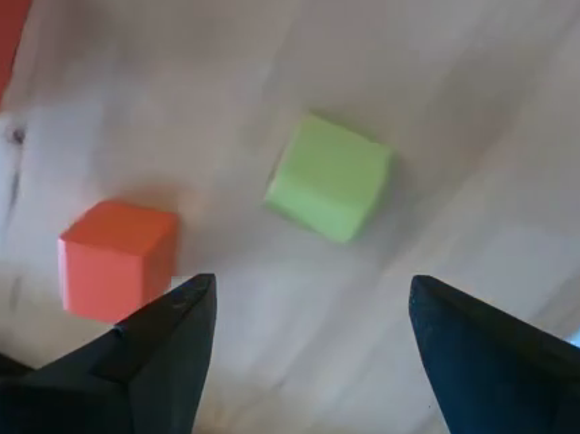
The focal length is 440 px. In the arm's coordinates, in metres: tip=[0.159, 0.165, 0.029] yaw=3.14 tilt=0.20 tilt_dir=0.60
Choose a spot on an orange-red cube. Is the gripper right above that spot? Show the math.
Orange-red cube: pixel (118, 256)
Going straight down, the gripper lands at: (330, 240)
Offset right in the image ≈ -0.064 m
Offset up in the image ≈ -0.003 m
Image right, in the arm's axes = (cos(yaw), sin(yaw)) = (cos(3.14), sin(3.14)) = (-1.000, 0.002)
Image up, in the arm's axes = (-sin(yaw), cos(yaw)) = (-0.002, -1.000)
Move = offset right × image right + offset up × image up = -0.064 × (-1.000, 0.002) + (-0.003) × (-0.002, -1.000) = (0.064, 0.003) m
Goal = tip + move = (0.159, 0.165) + (0.064, 0.003) = (0.223, 0.168) m
Length of the move = √(0.064² + 0.003²) = 0.064 m
Lined up (within 0.02 m)? 0.064 ≥ 0.02, so no
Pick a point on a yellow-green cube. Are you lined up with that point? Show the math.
Yellow-green cube: pixel (329, 177)
Going straight down, the gripper lands at: (330, 240)
Offset right in the image ≈ -0.001 m
Offset up in the image ≈ 0.021 m
Image right, in the arm's axes = (cos(yaw), sin(yaw)) = (cos(3.14), sin(3.14)) = (-1.000, 0.002)
Image up, in the arm's axes = (-sin(yaw), cos(yaw)) = (-0.002, -1.000)
Move = offset right × image right + offset up × image up = -0.001 × (-1.000, 0.002) + 0.021 × (-0.002, -1.000) = (0.001, -0.021) m
Goal = tip + move = (0.159, 0.165) + (0.001, -0.021) = (0.160, 0.144) m
Length of the move = √(0.001² + (-0.021)²) = 0.021 m
Lined up (within 0.02 m)? 0.021 ≥ 0.02, so no
